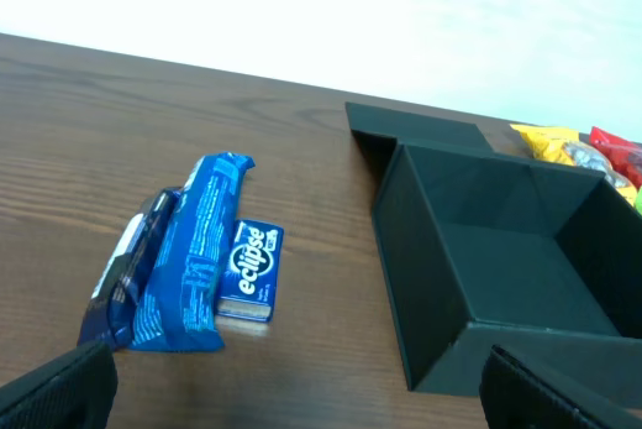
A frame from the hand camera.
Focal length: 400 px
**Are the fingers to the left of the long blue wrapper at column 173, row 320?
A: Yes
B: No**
B: No

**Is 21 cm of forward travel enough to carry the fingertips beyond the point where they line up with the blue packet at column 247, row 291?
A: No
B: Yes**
B: Yes

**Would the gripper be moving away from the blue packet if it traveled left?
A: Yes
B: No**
B: No

